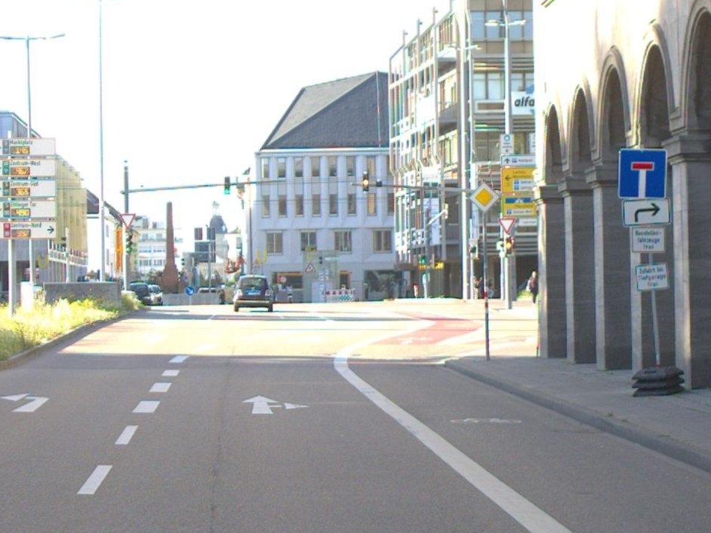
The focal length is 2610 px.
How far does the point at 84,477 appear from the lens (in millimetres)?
20152

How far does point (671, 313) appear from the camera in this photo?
1420 inches

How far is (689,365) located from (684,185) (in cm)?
499

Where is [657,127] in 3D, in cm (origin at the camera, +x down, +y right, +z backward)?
(-190, 416, -3615)

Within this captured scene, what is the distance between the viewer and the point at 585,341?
4680 cm

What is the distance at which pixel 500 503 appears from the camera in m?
18.3

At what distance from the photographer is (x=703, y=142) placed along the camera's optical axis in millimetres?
32066

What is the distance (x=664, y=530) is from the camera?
1642cm

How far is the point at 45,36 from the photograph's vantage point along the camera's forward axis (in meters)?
78.2

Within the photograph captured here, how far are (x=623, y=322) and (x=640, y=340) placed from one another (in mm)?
518

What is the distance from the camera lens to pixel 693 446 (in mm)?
23196

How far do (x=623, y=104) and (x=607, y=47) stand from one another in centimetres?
217

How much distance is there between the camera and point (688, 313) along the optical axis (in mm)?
36042

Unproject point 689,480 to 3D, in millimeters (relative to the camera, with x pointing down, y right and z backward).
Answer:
(1664, 2616, -20569)

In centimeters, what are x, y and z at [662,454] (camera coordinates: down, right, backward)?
(167, 274, -2340)

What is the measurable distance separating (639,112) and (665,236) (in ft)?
26.0
